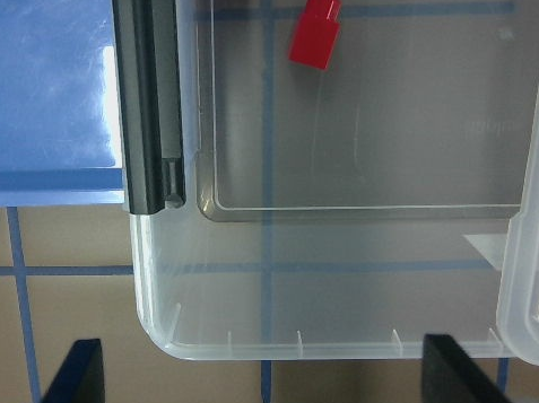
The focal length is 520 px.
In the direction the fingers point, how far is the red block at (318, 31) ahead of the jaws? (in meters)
Still 0.255 m.
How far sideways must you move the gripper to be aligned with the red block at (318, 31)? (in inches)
Something like 2.4 in to the right.
